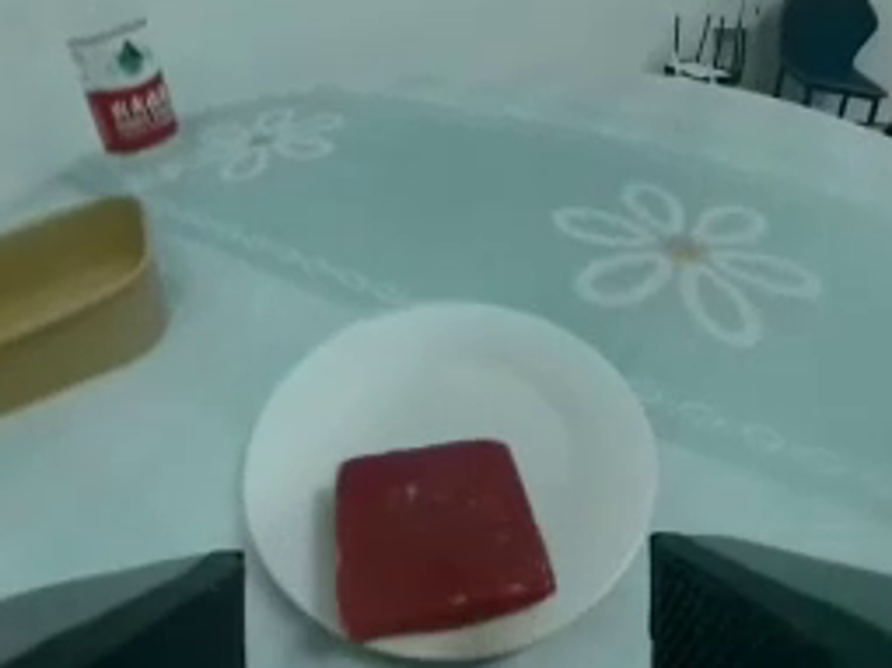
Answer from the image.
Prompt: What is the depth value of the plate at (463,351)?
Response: 9.3 in.

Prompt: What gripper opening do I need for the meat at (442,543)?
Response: 2.4 in.

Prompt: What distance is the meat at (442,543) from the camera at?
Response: 5.9 in.

